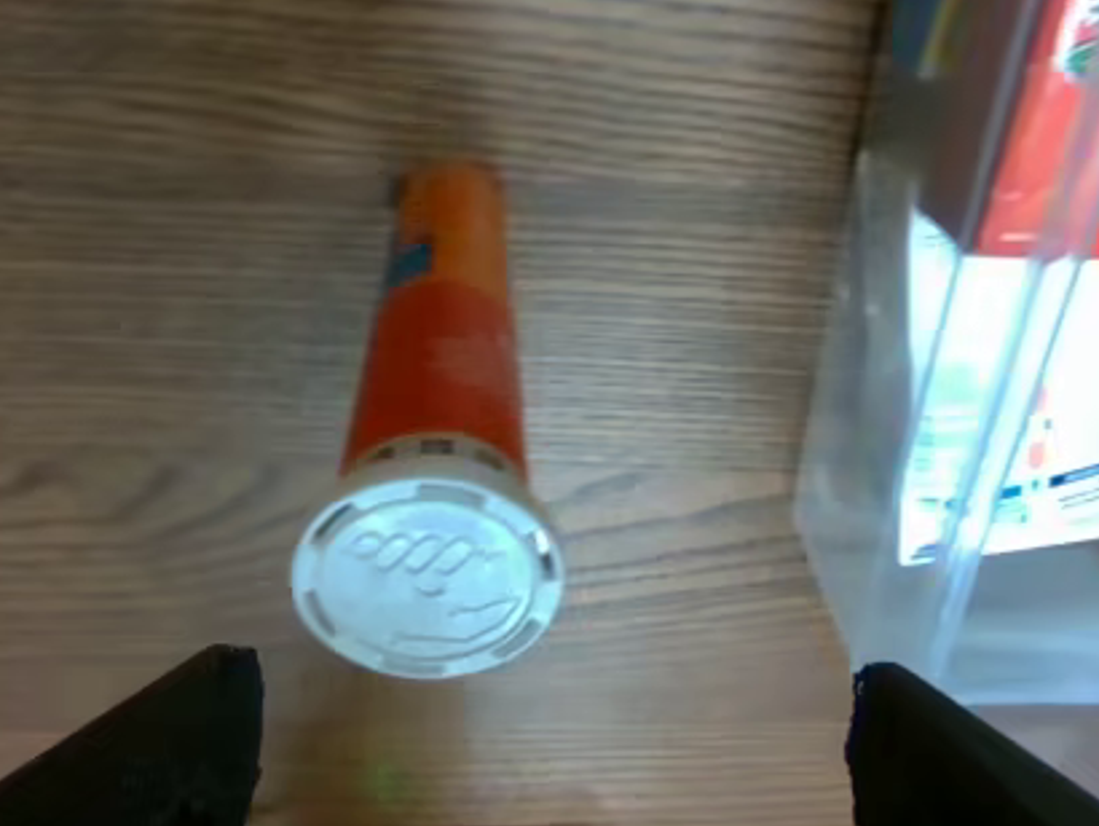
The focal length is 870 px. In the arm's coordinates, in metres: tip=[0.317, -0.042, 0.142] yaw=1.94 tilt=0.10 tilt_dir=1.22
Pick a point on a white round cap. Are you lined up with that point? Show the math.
White round cap: at (427, 559)
Where the gripper would land: (536, 587)
Gap right in the image: about -0.013 m
Gap up in the image: about 0.006 m
Image right, in the arm's axes = (cos(yaw), sin(yaw)) = (cos(1.94), sin(1.94)) = (-0.361, 0.933)
Image up, in the arm's axes = (-sin(yaw), cos(yaw)) = (-0.933, -0.361)
Move = gap right * image right + gap up * image up = -0.013 * (-0.361, 0.933) + 0.006 * (-0.933, -0.361) = (-0.001, -0.014) m
Target = tip + move = (0.317, -0.042) + (-0.001, -0.014) = (0.316, -0.056) m
Length of the move = sqrt((-0.001)^2 + (-0.014)^2) = 0.014 m
Lined up (within 0.02 m)? 0.014 < 0.02, so yes
